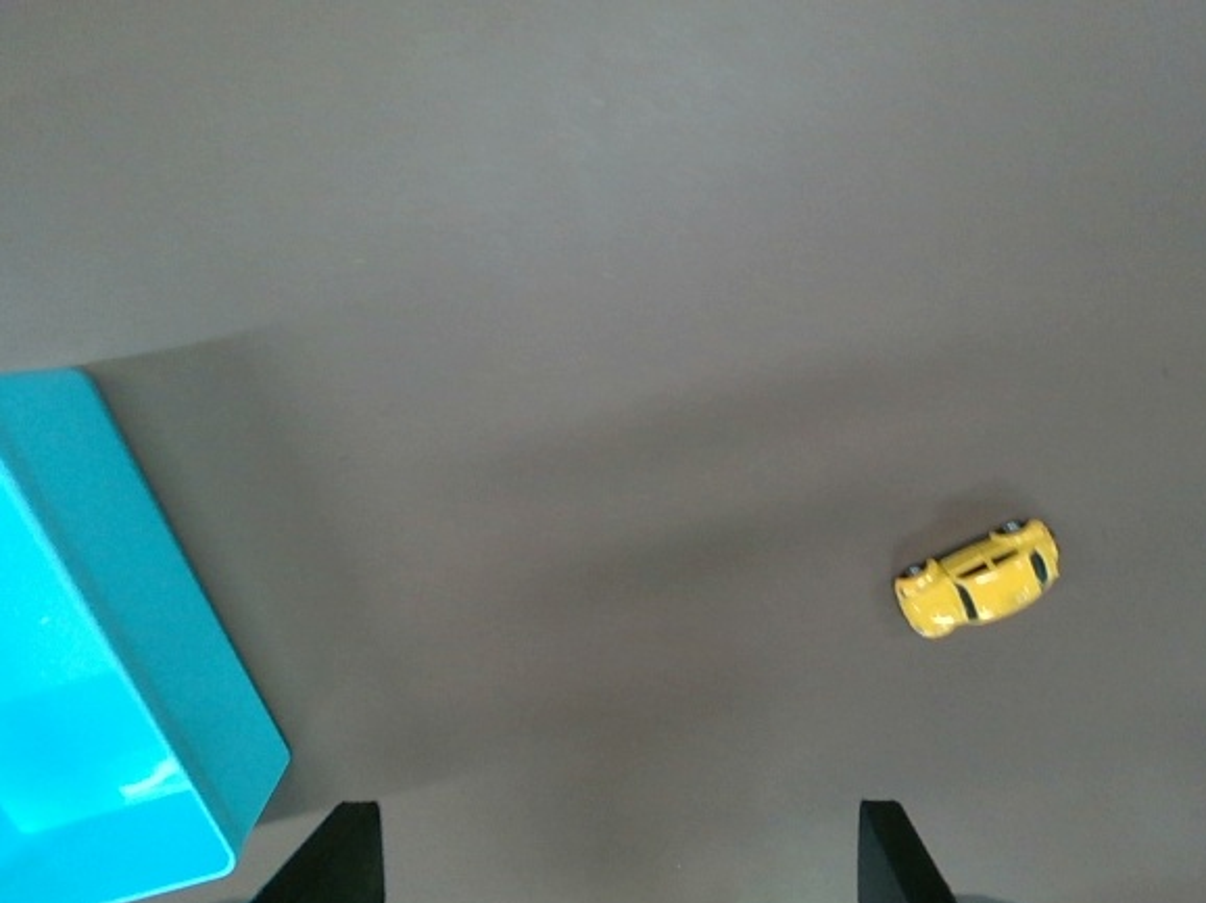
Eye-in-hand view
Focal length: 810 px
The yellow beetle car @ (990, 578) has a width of 51 mm.
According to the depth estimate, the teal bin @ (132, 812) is 593 mm from the camera.
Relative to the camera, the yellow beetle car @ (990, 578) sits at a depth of 505 mm.
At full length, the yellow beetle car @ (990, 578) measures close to 103 mm.
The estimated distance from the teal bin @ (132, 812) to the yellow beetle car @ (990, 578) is 631 mm.
